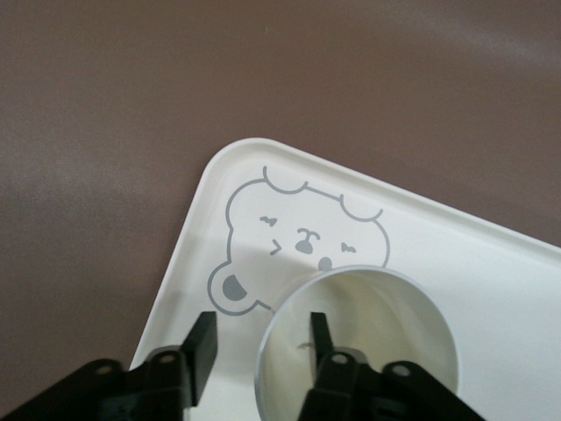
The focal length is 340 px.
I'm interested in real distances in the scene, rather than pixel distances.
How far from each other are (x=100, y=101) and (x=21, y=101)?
4.5cm

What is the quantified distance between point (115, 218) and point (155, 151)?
47 mm

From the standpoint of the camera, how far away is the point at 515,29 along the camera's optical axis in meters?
0.23

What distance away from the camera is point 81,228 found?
0.647ft

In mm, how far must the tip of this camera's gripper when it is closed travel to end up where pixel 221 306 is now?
43

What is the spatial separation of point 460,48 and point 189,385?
25.4 cm

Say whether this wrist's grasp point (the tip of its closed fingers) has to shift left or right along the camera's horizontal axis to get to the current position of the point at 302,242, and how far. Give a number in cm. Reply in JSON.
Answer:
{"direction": "right", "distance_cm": 2.2}

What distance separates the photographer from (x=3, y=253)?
0.631ft

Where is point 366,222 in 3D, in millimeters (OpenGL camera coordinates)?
(51, -5, -209)

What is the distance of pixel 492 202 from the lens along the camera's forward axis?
220mm

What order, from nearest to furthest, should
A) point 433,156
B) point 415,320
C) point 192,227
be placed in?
point 415,320
point 192,227
point 433,156

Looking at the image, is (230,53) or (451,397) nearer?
(451,397)

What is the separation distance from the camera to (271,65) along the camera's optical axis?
0.705 feet

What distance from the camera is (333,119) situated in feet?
0.71

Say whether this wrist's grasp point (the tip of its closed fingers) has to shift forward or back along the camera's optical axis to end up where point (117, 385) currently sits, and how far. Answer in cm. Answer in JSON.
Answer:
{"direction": "back", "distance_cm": 5.5}

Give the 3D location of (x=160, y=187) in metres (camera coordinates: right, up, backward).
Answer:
(-0.073, 0.016, -0.203)

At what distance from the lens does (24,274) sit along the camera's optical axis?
19.2cm

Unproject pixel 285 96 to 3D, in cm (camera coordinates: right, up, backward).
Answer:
(0.1, 7.4, -21.4)

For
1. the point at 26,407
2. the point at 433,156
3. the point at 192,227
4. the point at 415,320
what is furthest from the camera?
the point at 433,156

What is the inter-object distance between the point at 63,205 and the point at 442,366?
0.22m

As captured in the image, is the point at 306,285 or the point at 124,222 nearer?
the point at 306,285

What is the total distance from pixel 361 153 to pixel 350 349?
0.13 metres

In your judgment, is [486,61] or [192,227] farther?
[486,61]

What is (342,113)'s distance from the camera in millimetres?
216

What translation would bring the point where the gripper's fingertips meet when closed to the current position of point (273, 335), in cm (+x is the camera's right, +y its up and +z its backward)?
(0.5, -0.8, -3.2)

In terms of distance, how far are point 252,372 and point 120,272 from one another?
0.317 feet

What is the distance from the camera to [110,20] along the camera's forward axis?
0.21 m
